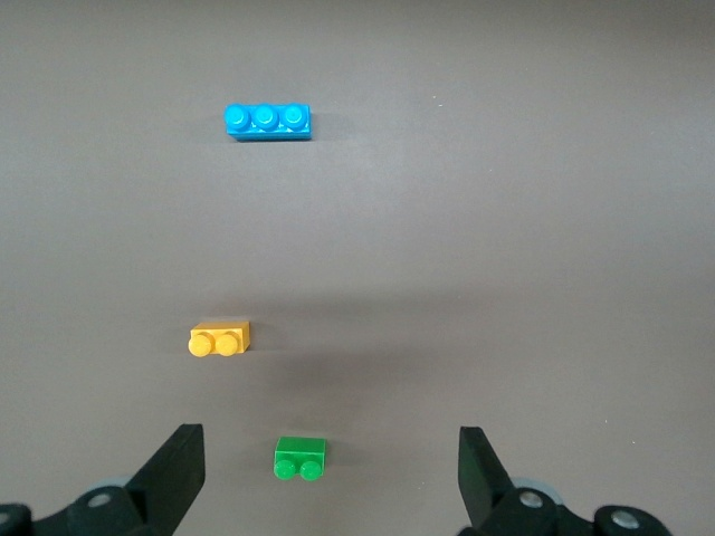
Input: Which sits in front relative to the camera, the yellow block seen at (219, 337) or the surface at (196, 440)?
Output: The surface at (196, 440).
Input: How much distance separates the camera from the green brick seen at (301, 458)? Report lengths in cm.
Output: 54.9 cm.
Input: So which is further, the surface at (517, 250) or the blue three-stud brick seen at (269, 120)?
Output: The surface at (517, 250).
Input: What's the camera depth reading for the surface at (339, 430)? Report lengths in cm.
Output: 58.9 cm.
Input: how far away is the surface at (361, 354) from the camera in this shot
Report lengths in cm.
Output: 57.5 cm.
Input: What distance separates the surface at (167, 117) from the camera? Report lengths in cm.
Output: 52.2 cm.
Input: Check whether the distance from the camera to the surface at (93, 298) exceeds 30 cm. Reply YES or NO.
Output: YES.
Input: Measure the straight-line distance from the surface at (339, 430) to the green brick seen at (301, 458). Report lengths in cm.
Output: 6.5 cm.
